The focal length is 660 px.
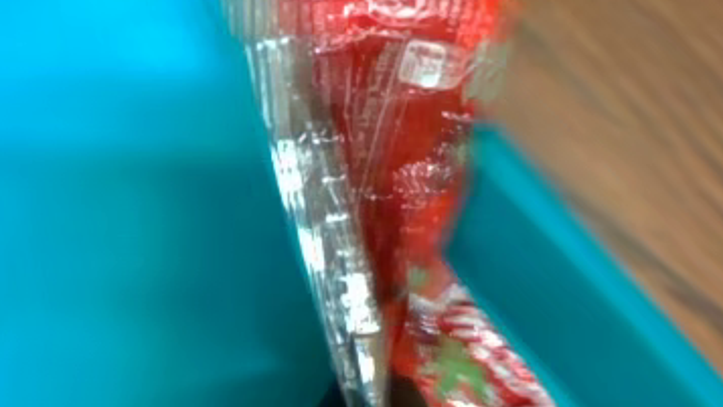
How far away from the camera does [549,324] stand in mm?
108

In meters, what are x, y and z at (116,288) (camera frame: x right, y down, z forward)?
(-0.038, 0.013, 0.104)

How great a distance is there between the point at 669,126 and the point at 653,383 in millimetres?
47

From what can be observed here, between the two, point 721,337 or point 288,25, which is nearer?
point 288,25

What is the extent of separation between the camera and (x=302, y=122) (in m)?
0.093

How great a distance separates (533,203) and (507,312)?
2.1cm

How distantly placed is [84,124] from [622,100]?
0.094 m

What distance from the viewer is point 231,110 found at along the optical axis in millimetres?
109

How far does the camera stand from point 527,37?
0.119m

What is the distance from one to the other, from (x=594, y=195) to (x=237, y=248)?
2.48 inches

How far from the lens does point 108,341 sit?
0.338 feet

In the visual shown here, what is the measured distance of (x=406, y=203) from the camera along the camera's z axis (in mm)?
93

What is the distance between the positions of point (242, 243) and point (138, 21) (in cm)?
4.1

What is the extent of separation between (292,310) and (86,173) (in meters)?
0.040

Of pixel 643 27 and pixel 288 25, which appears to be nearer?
pixel 288 25

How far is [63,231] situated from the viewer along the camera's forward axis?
0.104m

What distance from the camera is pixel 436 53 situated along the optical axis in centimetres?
9.7

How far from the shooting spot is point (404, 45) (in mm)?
96

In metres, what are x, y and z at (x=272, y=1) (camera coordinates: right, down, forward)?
(-0.013, -0.030, 0.095)

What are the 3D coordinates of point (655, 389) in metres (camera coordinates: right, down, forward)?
(0.047, 0.030, 0.105)
